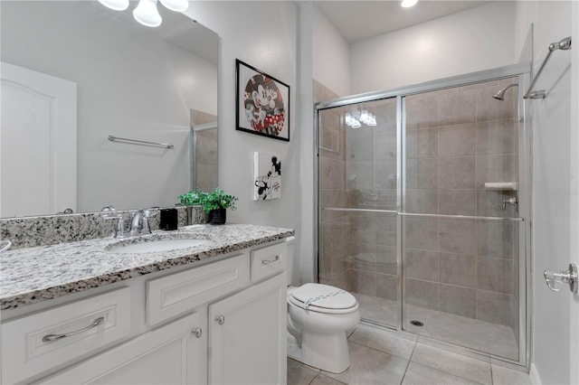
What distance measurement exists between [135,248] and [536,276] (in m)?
2.14

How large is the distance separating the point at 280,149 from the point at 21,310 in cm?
184

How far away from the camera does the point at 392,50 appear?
2908mm

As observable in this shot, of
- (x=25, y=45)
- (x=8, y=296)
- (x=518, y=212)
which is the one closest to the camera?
(x=8, y=296)

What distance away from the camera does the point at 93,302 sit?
2.24 feet

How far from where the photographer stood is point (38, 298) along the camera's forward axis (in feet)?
1.92

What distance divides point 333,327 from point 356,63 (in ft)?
9.08

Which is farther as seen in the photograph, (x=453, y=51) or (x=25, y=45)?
(x=453, y=51)

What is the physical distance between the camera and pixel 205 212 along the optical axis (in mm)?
1607

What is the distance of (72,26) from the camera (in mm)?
1123

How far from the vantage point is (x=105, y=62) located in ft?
4.00

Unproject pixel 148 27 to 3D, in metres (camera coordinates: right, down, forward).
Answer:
(-0.71, -0.83, 1.38)

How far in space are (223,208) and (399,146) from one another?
1514mm

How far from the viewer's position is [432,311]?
2.45 metres

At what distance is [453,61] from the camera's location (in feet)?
8.58

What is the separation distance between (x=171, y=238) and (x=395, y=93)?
6.41 feet

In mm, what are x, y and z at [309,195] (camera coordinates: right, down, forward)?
(185, 29, 2486)

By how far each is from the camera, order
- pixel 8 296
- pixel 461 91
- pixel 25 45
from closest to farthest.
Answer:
pixel 8 296
pixel 25 45
pixel 461 91

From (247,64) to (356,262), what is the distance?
205 cm

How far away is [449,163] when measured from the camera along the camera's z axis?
2404 mm

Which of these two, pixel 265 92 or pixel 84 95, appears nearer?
pixel 84 95

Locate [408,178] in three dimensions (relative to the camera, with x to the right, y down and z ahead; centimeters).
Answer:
(100, -12, 230)

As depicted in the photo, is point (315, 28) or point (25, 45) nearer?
point (25, 45)
